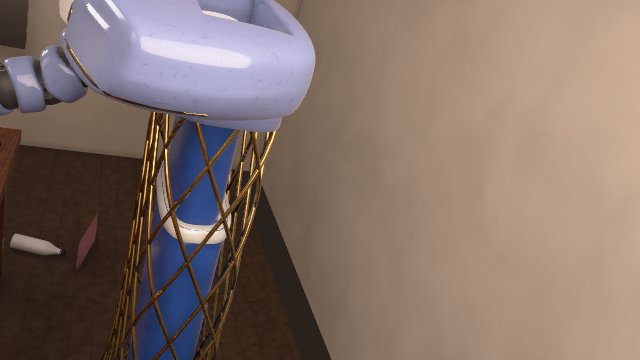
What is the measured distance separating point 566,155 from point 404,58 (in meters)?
0.999

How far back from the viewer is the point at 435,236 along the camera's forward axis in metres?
2.041

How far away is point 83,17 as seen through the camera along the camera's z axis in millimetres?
955

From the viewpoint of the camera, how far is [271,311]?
2892 mm

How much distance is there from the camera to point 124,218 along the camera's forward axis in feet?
10.594

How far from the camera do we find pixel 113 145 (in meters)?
3.772

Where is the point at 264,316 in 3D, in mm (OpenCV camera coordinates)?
(-271, 668, 2844)

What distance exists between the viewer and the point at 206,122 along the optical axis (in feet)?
3.290

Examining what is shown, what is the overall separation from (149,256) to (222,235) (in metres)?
0.149

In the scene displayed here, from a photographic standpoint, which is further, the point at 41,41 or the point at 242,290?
the point at 41,41

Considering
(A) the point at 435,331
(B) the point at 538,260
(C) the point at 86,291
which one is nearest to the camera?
(B) the point at 538,260

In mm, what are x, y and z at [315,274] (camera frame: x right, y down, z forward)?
(-23, 486, 2992)

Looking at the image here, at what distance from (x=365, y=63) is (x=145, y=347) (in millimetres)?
1770

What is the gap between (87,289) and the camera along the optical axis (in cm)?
266.4

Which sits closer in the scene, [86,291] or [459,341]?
[459,341]

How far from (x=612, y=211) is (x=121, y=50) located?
1.152 m

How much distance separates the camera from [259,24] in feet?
4.042

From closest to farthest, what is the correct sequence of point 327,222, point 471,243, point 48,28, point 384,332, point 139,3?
point 139,3 < point 471,243 < point 384,332 < point 327,222 < point 48,28

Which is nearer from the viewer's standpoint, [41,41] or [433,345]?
[433,345]

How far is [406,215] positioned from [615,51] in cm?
100.8

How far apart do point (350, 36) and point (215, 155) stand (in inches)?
79.06

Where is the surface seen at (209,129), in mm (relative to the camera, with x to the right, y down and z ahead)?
(-206, -94, 1083)

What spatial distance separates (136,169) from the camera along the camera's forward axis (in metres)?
3.734
